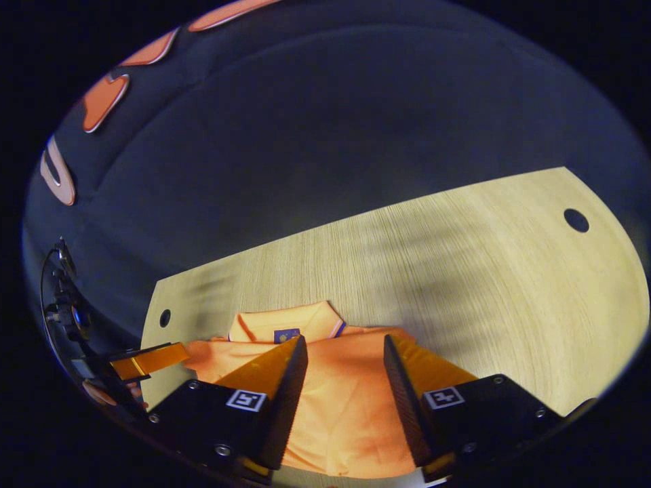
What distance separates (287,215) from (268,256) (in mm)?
93

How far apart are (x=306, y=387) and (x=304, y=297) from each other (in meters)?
0.137

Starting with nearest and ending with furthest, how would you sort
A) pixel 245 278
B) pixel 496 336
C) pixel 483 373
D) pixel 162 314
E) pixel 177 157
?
pixel 483 373 → pixel 496 336 → pixel 177 157 → pixel 245 278 → pixel 162 314

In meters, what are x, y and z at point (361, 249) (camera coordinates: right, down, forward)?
(0.052, 0.008, 0.307)

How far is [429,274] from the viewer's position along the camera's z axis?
238 mm

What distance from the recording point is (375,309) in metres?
0.237

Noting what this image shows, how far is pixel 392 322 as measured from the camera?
21.9 centimetres

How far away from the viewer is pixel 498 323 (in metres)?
0.162

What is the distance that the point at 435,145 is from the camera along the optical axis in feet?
0.722

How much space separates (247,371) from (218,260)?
0.387 metres

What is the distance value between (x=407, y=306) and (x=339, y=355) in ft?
0.325

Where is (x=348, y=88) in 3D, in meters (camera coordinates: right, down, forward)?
(0.019, -0.170, 0.157)

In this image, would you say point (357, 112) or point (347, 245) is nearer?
point (357, 112)

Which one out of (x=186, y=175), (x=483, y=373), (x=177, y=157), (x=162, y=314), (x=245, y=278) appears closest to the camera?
(x=483, y=373)

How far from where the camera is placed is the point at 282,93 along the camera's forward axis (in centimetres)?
15.8

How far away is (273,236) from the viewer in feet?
1.234

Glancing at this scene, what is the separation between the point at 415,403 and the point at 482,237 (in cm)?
26.3

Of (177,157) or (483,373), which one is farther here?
(177,157)

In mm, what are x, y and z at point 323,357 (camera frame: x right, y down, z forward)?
(-4, 141, 209)

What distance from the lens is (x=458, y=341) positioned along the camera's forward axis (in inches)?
6.75

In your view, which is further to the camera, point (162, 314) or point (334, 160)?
point (162, 314)

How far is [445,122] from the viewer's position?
0.610 ft

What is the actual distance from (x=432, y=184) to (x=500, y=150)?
5.22 inches
